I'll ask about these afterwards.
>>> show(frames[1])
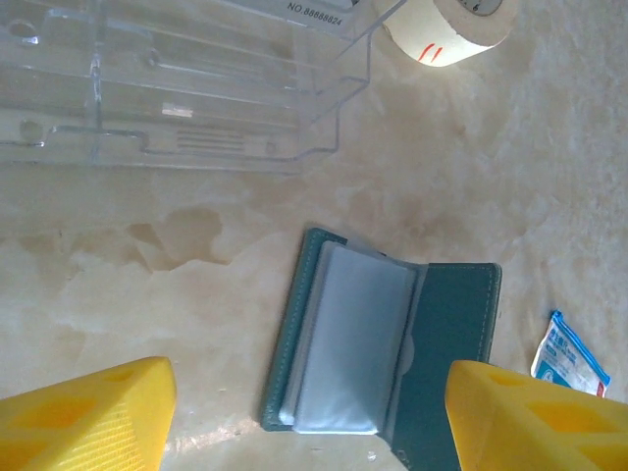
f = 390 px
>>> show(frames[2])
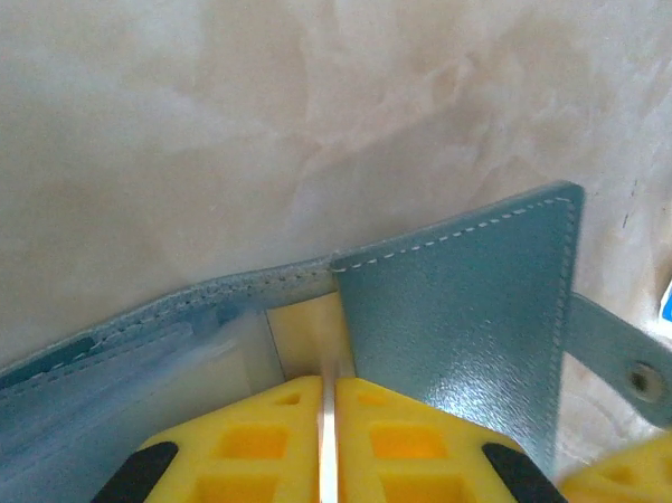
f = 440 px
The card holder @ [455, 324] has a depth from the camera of 0.11 m.
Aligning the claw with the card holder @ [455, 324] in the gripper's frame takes 0.03 m right and 0.01 m up.
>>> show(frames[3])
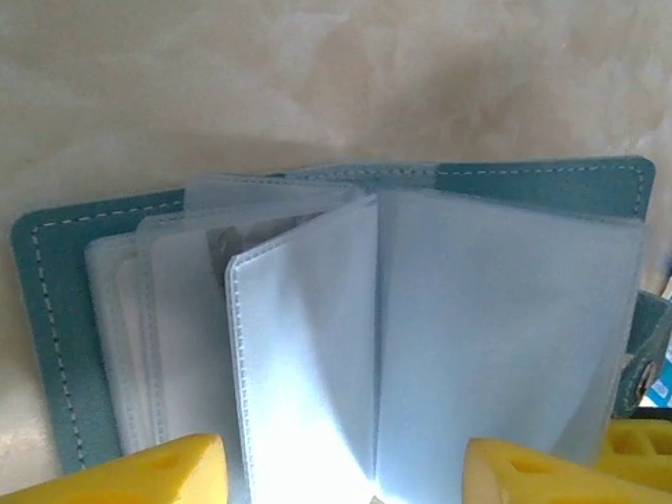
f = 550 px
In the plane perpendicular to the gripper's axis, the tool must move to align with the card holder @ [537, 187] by 0.07 m right and 0.01 m up.
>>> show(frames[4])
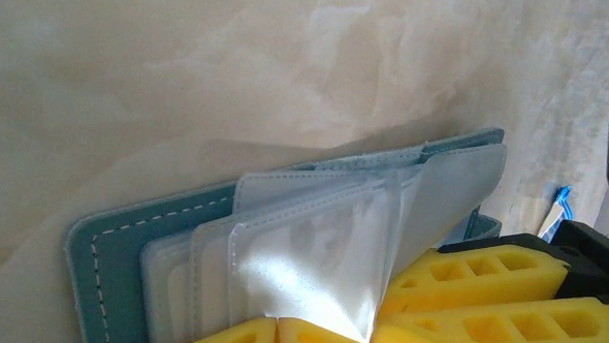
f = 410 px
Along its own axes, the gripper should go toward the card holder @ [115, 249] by 0.03 m left and 0.03 m up.
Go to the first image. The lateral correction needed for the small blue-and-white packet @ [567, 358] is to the right.
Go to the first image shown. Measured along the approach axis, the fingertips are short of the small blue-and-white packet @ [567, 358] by 0.22 m.
